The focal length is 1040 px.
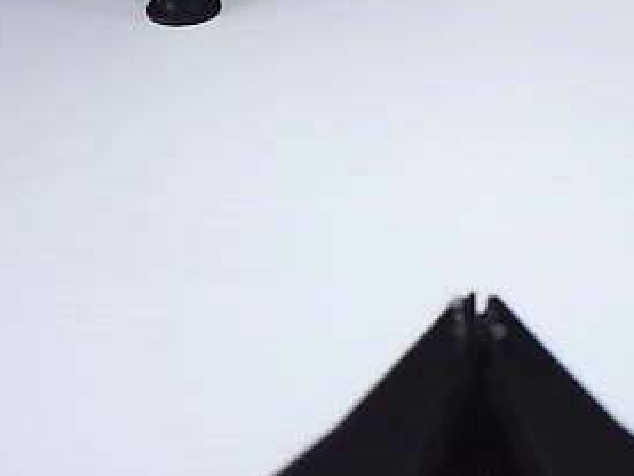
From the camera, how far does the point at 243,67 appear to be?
0.390 meters

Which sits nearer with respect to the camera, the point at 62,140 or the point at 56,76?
the point at 62,140

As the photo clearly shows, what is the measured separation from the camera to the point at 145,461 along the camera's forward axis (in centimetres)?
25.8

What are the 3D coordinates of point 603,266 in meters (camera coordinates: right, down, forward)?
(0.081, 0.009, 0.291)

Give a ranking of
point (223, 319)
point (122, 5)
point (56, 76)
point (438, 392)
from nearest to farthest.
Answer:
point (438, 392) < point (223, 319) < point (56, 76) < point (122, 5)

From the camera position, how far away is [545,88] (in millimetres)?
365

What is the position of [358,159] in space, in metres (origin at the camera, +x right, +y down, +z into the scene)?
(0.013, -0.026, 0.341)

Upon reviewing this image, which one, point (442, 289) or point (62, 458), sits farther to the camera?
point (442, 289)

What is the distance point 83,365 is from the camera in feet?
0.930

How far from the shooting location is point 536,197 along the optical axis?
31.7 cm

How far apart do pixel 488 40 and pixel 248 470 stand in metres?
0.208

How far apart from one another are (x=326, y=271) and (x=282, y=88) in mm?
101

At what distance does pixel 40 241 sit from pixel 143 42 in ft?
0.383

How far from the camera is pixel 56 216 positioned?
33.2 cm

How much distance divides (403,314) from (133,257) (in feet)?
0.269

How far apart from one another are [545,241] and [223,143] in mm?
116

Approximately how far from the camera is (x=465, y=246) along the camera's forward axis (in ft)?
0.996

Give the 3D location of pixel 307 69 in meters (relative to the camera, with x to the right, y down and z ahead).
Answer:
(-0.004, -0.062, 0.385)

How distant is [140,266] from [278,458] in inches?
3.23

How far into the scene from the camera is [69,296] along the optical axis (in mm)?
304

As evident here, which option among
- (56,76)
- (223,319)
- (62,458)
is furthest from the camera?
(56,76)

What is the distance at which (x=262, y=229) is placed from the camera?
1.041ft
